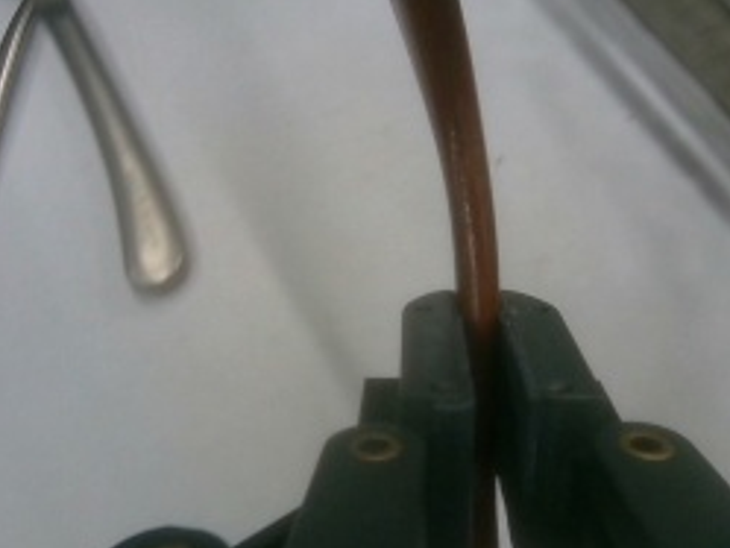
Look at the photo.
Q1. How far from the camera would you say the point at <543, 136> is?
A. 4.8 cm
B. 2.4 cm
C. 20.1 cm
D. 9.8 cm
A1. C

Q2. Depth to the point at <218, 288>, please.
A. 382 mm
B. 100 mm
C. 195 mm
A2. C

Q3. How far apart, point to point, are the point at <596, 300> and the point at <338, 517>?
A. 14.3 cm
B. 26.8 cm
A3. A

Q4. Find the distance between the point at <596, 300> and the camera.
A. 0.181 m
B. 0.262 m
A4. A

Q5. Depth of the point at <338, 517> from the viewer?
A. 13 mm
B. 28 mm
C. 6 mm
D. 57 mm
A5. D

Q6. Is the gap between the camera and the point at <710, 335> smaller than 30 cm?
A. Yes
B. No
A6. A

